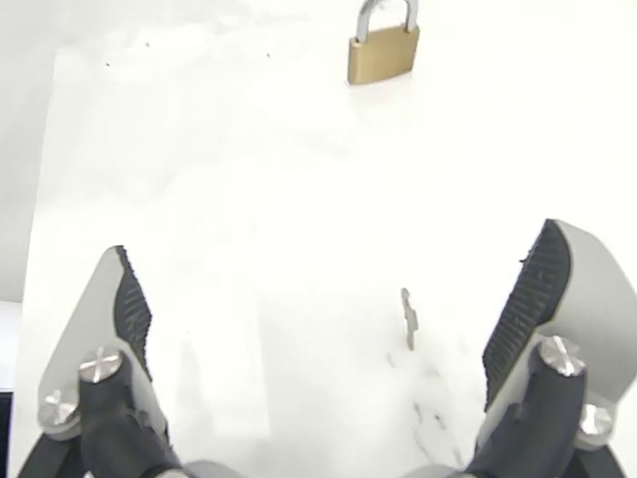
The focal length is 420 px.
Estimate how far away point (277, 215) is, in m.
0.23
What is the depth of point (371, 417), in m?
0.18
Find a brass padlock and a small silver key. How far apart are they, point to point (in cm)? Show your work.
Brass padlock: at (385, 40), depth ≈ 25.0 cm
Small silver key: at (408, 319), depth ≈ 20.1 cm
Gap in the image plane ≈ 15.9 cm
Depth gap = 25.0 − 20.1 = 4.9 cm
Straight-line distance = √(gap in the image plane² + depth gap²) = √(15.9² + 4.9²) = 16.6 cm
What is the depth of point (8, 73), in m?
1.23
